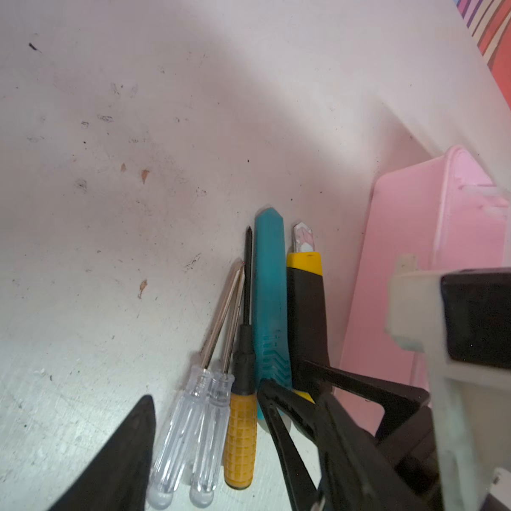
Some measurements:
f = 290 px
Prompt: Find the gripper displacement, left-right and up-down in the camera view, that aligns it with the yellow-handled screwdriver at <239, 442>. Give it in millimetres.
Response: Right: 5 mm, down: 99 mm.

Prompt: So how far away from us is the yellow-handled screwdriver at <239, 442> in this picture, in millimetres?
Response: Roughly 186 mm.

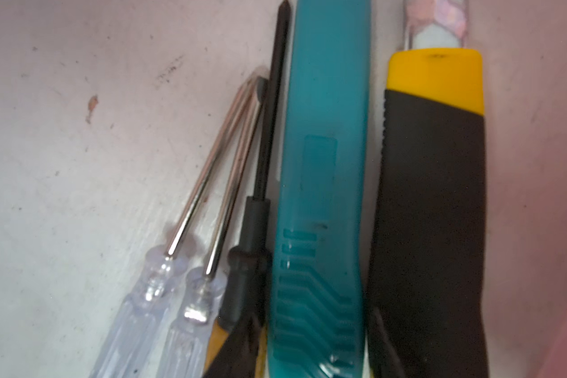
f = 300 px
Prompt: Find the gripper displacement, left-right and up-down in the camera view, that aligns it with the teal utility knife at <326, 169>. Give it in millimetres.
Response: Right: 7 mm, up: 40 mm.

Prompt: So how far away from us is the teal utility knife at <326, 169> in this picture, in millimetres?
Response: Roughly 98 mm.

